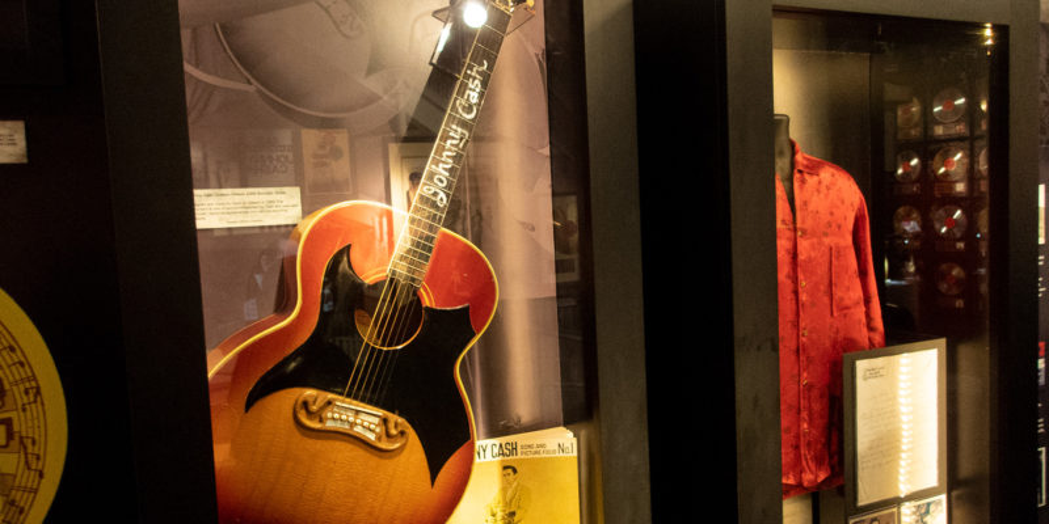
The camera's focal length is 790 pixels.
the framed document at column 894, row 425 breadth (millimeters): 203
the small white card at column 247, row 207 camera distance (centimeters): 123
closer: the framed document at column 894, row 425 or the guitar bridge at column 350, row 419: guitar bridge
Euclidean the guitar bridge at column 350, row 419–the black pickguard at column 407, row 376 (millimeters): 114
